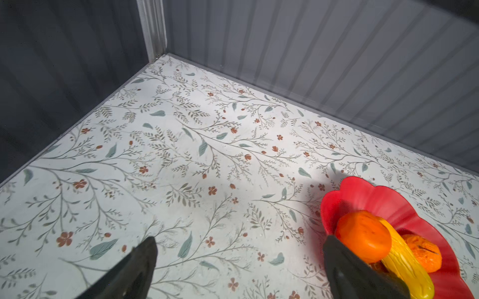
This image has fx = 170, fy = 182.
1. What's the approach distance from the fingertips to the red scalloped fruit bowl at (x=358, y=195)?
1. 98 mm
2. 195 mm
2. 195 mm
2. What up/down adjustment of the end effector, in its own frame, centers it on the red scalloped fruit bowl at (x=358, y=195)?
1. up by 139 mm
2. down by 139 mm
2. down by 139 mm
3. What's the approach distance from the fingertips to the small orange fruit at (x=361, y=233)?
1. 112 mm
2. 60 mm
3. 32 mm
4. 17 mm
1. 112 mm
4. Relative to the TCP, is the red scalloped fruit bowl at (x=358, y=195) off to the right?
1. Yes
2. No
1. Yes
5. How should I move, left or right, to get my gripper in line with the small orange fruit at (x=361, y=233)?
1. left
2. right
2. right
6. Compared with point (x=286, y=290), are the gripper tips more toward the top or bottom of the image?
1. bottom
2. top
2. top
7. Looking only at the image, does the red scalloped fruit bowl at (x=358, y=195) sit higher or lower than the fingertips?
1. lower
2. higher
2. higher
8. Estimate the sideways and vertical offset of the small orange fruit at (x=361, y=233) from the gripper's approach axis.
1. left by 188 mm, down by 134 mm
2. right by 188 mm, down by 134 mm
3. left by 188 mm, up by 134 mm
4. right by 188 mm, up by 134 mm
2. right by 188 mm, down by 134 mm
